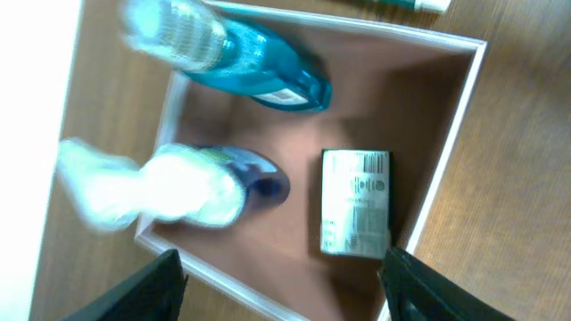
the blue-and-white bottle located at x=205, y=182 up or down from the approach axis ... down
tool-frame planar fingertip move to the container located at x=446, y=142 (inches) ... right: 3; up: 1
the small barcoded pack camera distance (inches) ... 9
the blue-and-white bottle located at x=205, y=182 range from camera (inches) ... 7
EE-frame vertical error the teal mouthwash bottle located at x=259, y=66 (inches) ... up: 2
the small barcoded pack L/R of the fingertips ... right
